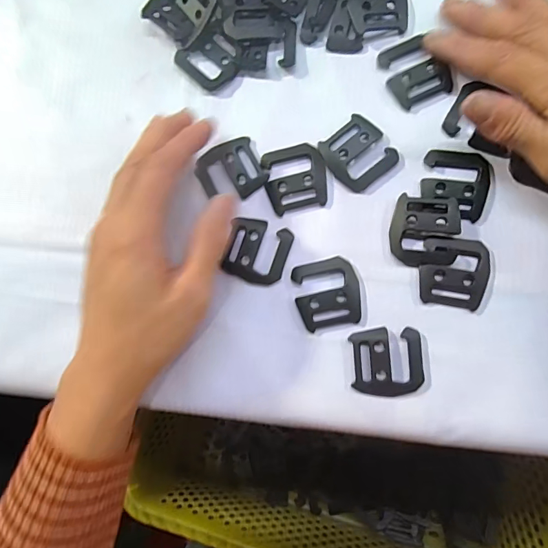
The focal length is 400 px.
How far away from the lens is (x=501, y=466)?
37.4 cm

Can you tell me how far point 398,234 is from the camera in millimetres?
230

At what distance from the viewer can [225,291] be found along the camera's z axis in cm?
24.0

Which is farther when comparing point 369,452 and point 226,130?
point 369,452

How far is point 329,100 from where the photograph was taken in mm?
245

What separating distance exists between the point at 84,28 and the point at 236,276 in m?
0.204

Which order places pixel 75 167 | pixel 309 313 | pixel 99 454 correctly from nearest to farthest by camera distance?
pixel 99 454 < pixel 309 313 < pixel 75 167

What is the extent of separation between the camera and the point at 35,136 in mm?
268

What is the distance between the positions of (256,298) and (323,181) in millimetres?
80

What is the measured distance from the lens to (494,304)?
22.4 centimetres

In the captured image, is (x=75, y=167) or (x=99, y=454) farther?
(x=75, y=167)

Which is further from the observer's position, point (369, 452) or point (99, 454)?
point (369, 452)

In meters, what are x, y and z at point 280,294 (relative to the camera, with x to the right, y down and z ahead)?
(0.004, 0.012, 0.237)

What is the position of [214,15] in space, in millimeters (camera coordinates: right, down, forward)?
(-36, -158, 247)

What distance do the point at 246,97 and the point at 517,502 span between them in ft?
1.290

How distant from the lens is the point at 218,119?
251 millimetres

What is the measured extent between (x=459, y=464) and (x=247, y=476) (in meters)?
0.208

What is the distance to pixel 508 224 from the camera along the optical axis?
0.227 metres

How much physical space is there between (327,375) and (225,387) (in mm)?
59

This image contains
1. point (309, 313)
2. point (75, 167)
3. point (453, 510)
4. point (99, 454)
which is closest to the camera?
point (99, 454)

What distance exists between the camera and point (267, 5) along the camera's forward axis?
0.804ft

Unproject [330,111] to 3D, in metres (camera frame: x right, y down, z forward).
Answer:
(0.034, -0.098, 0.244)

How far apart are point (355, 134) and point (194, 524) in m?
0.327
